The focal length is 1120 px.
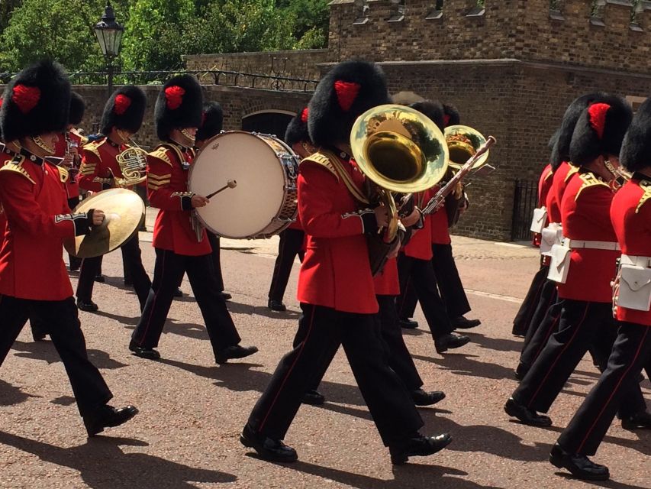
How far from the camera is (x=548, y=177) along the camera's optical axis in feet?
25.8

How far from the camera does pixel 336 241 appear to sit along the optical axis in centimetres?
522

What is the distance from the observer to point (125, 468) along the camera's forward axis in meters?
5.05

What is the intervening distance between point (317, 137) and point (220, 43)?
26.8 meters

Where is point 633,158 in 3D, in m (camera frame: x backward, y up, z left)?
(-5.13, 0.39, -1.41)

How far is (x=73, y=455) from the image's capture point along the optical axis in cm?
524

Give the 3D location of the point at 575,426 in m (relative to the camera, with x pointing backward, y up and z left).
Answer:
(-5.09, -0.83, -1.14)

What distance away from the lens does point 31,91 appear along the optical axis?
221 inches

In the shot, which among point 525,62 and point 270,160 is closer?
point 270,160

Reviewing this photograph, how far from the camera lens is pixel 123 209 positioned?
5.76 meters

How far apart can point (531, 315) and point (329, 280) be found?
366 cm

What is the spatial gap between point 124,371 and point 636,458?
3234mm

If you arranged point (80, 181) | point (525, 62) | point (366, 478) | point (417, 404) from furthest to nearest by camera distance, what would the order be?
point (525, 62), point (80, 181), point (417, 404), point (366, 478)

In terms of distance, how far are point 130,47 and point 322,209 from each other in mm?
29730

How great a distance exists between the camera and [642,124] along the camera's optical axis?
5.13m

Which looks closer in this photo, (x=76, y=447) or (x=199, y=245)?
(x=76, y=447)

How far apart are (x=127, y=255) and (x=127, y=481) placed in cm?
431

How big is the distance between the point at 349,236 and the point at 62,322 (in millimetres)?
1482

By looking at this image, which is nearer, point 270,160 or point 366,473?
point 366,473

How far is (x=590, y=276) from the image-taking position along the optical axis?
5.82m

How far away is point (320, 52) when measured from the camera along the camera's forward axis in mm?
22453

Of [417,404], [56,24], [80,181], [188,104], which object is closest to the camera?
[417,404]

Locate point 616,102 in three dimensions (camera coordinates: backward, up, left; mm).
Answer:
(-6188, 789, -1612)
